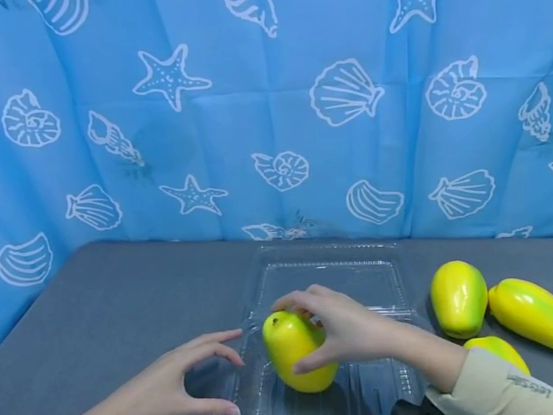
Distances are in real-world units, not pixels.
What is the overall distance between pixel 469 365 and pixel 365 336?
8.7cm

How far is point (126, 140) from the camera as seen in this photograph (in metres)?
0.65

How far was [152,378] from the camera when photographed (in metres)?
0.40

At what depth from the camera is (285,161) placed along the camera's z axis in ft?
2.07

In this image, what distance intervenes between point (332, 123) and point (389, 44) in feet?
0.44

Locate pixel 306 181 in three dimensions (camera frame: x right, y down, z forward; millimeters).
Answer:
(47, -45, 655)

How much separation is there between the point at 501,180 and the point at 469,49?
223 millimetres

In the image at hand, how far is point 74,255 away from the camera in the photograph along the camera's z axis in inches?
29.49

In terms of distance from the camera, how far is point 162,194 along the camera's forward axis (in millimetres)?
699

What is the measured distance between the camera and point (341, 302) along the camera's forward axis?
393 mm

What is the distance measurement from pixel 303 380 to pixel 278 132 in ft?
1.18

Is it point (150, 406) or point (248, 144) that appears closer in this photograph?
point (150, 406)

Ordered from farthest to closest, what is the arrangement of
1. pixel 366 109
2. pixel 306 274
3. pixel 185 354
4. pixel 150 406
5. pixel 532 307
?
pixel 306 274 → pixel 366 109 → pixel 532 307 → pixel 185 354 → pixel 150 406

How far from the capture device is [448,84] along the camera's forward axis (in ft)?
1.74

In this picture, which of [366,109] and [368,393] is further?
[366,109]

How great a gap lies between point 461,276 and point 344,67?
333mm

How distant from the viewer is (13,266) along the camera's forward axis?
0.64 m

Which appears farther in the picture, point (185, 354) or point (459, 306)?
point (459, 306)

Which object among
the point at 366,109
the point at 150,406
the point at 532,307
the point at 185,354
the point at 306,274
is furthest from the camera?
the point at 306,274

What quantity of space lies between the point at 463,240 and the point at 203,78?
48.9cm

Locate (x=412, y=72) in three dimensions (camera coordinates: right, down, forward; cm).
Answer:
(17.4, -19.3, 52.5)

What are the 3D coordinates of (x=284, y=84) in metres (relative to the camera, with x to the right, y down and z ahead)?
(0.011, -0.182, 0.558)

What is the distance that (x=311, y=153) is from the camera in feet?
2.05
